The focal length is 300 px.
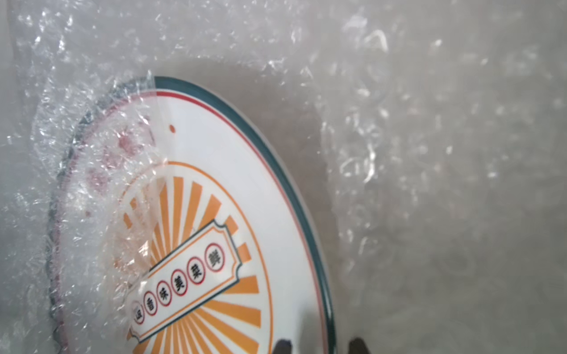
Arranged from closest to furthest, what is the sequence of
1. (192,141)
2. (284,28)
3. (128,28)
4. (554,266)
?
1. (554,266)
2. (284,28)
3. (192,141)
4. (128,28)

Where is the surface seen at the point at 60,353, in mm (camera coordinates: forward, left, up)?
(201, 135, -102)

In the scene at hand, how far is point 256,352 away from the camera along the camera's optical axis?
0.121m

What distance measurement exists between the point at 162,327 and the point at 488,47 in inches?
6.81

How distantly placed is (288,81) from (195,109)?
0.040 m

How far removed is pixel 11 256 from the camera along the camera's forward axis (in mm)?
233

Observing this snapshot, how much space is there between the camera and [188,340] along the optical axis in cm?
14.4

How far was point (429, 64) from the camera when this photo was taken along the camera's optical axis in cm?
8.6

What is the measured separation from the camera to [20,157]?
219 mm

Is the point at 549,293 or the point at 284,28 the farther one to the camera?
the point at 284,28

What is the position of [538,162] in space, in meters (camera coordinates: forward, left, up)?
(0.077, -0.073, 0.004)

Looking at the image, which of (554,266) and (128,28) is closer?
(554,266)

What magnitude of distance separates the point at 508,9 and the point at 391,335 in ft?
0.337

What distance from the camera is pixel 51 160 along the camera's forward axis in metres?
0.200

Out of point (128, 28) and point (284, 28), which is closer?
point (284, 28)

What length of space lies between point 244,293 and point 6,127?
21.2cm

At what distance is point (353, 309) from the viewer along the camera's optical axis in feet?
0.361

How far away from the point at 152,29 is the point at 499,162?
155mm

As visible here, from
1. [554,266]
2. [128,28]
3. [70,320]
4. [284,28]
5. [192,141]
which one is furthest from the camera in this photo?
[70,320]

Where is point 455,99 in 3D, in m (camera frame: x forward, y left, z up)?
(0.084, -0.051, 0.021)

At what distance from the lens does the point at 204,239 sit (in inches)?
5.36

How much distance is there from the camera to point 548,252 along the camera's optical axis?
0.259 ft

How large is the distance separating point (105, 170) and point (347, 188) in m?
0.133
